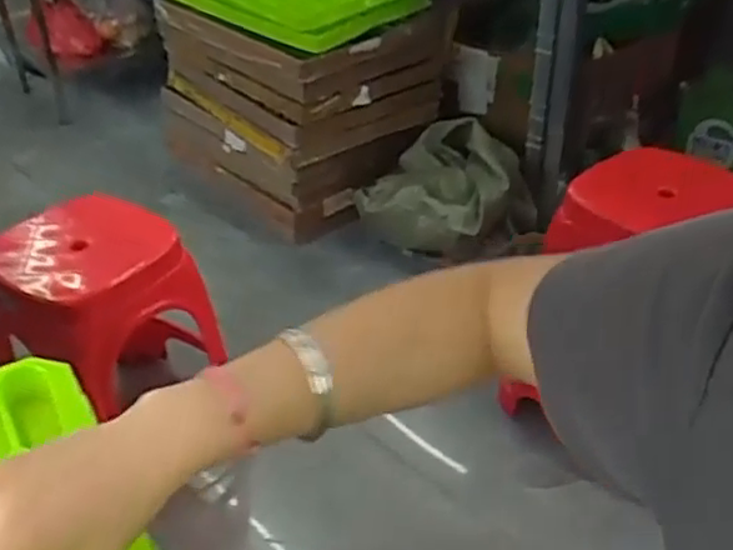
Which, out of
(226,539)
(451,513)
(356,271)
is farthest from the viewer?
(356,271)

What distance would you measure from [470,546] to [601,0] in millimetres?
1311

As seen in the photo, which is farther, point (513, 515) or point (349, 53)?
point (349, 53)

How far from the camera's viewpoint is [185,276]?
4.128 ft

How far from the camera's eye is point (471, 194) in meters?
1.743

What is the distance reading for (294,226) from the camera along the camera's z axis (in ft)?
6.605

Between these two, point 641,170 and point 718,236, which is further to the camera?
point 641,170

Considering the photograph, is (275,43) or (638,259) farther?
(275,43)

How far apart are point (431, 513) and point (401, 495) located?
5.7 cm

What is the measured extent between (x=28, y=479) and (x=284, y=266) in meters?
1.498

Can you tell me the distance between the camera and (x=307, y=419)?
0.424m

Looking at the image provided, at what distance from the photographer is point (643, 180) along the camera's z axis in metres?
1.273

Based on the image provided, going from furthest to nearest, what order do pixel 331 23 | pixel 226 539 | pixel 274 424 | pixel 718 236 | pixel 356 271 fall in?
pixel 356 271
pixel 331 23
pixel 226 539
pixel 274 424
pixel 718 236

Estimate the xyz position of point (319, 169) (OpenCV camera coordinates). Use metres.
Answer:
(-0.111, -0.246, 1.849)

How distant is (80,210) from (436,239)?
77.7cm

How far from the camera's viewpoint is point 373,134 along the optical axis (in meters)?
1.854

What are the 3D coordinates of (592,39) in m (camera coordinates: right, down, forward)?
(0.542, -0.565, 1.916)

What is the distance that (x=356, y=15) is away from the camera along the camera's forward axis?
5.434 ft

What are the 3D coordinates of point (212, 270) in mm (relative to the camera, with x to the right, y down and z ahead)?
(-345, -10, 1780)

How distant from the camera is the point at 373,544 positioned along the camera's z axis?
4.034 feet

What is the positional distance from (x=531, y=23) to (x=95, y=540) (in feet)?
5.814

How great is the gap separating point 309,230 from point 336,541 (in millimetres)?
957

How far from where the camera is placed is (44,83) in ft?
8.718
